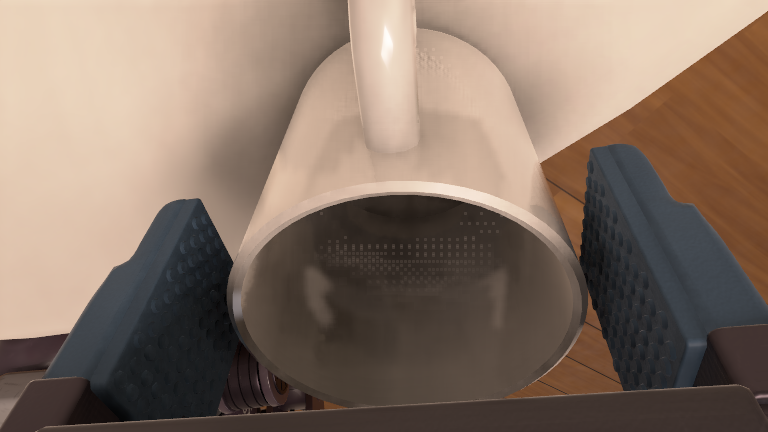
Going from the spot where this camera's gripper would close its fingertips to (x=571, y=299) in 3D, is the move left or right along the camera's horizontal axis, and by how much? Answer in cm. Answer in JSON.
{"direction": "right", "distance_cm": 3.6}

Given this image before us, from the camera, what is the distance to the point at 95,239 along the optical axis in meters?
0.21

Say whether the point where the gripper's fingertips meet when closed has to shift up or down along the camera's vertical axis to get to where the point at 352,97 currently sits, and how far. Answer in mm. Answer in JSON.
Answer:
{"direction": "up", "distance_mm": 32}

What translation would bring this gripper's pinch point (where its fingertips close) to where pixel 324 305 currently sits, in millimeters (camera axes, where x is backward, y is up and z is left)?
(-21, -22, 21)

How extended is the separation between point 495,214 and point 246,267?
0.09 meters

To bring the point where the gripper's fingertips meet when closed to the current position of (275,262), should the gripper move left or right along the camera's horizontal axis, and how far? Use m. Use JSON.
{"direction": "left", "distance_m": 0.033}

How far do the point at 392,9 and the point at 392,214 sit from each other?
116mm

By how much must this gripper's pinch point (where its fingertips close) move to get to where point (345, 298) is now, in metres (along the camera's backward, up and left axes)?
(-0.028, -0.021, 0.015)

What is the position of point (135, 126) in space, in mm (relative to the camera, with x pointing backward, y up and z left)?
(-179, 31, 87)

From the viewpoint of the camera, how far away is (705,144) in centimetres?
103.7

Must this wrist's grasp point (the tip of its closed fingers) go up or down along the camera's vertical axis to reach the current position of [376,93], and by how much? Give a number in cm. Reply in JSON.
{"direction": "up", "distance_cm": 2.5}

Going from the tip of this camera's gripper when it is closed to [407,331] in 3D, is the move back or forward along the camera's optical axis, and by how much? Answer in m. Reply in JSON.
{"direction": "forward", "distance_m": 0.024}

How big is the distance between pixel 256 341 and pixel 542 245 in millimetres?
75

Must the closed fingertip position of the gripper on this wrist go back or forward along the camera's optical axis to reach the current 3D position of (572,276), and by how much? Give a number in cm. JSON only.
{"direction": "back", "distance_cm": 3.0}

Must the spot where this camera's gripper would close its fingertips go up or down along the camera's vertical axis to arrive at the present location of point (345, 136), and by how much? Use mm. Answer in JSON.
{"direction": "up", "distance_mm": 20}

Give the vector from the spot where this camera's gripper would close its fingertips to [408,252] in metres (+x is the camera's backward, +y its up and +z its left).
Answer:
(-0.049, -0.009, -0.005)

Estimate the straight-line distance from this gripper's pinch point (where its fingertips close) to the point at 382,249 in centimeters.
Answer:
5.0

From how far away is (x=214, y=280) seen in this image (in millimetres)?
127

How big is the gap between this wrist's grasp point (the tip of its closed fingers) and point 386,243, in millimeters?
52

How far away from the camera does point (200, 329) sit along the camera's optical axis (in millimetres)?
119
